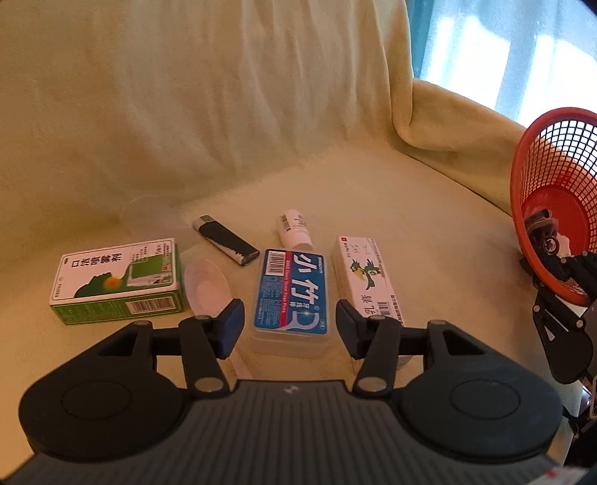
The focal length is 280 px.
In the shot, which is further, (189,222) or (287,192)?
(287,192)

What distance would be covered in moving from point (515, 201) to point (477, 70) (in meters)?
0.44

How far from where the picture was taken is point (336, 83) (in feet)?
1.27

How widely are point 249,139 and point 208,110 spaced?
75 millimetres

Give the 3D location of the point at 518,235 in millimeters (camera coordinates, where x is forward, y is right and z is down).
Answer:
(251, 262, -3)

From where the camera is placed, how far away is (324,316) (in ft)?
0.62

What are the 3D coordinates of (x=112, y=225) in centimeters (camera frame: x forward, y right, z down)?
(24.0, -18.5, -1.3)

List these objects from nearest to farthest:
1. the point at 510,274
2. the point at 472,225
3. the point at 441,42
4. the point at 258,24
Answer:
the point at 258,24 < the point at 510,274 < the point at 472,225 < the point at 441,42

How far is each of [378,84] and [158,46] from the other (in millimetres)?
412

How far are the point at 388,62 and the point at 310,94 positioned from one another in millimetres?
236

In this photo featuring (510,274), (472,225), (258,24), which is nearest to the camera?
(258,24)

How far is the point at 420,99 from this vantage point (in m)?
0.49

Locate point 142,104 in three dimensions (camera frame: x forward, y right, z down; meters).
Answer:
(0.195, -0.132, -0.116)

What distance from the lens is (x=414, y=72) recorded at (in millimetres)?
570

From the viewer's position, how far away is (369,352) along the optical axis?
0.246 ft

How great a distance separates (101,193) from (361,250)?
0.25 metres

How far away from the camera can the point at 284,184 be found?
1.215 feet

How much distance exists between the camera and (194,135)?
258 millimetres

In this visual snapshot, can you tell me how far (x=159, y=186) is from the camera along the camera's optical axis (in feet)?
0.84

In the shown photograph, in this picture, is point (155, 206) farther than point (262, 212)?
No

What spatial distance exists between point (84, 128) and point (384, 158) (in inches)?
18.70

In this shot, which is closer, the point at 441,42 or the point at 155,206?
the point at 155,206

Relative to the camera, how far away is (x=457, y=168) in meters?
0.50
